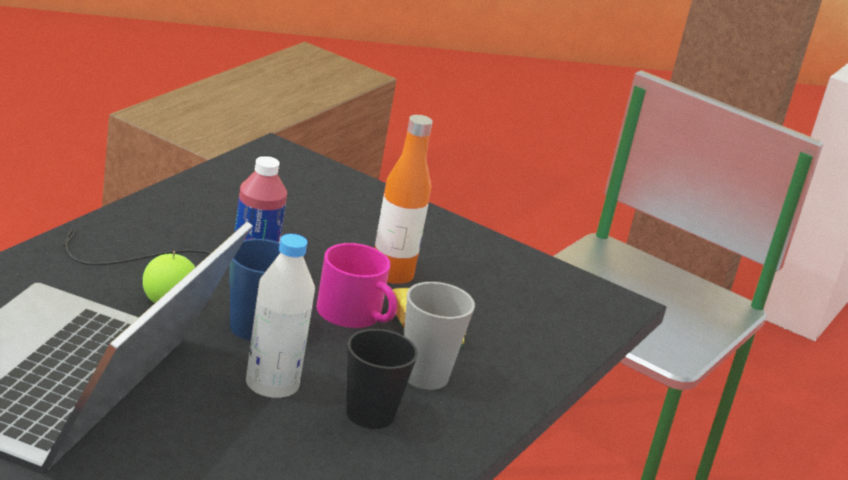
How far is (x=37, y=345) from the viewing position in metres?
1.719

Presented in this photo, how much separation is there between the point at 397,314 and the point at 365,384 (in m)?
0.259

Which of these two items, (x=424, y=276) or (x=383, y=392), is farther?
(x=424, y=276)

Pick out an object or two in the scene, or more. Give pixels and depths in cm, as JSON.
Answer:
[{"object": "laptop", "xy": [70, 349], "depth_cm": 172.2}]

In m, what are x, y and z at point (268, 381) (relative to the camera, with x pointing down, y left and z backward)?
(0.164, 0.180, -1.720)

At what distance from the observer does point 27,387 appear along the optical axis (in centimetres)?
164.3

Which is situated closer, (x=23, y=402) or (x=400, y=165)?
(x=23, y=402)

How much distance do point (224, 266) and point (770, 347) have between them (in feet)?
8.247

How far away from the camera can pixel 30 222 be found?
383.6 cm

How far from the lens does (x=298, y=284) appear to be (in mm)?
1671

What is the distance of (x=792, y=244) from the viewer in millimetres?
3938

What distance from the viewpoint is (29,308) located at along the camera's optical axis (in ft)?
5.851

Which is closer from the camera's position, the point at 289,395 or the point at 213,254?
the point at 213,254

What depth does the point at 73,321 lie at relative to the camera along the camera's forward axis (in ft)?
5.818

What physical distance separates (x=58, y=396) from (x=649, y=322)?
82.1cm

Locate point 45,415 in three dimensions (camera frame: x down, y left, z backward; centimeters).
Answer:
(19.0, 40.9, -160.5)

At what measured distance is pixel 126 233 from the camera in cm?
200.5

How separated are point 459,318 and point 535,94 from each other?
3.542 meters
